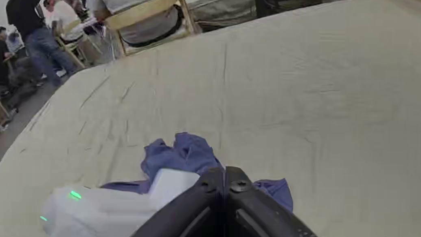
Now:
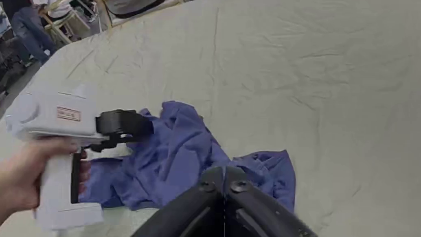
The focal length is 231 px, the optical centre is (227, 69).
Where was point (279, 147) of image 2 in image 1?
[279, 176]
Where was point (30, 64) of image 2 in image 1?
[41, 83]
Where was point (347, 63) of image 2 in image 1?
[345, 98]
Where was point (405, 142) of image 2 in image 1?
[394, 171]
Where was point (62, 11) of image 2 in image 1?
[75, 35]
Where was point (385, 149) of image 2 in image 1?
[375, 177]
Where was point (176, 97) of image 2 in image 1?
[188, 129]
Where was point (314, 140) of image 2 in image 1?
[312, 170]
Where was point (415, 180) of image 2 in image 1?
[401, 205]
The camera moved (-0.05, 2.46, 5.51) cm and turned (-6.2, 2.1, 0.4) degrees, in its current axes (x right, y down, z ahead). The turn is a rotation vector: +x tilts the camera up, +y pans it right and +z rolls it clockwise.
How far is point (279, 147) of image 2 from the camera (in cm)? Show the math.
Match in image 1: (279, 176)
Lens distortion: too large to triangulate
Estimated depth ≈ 36.3 cm
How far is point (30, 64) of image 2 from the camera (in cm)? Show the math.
Match in image 1: (41, 83)
Lens distortion: too large to triangulate
Estimated depth ≈ 350.5 cm
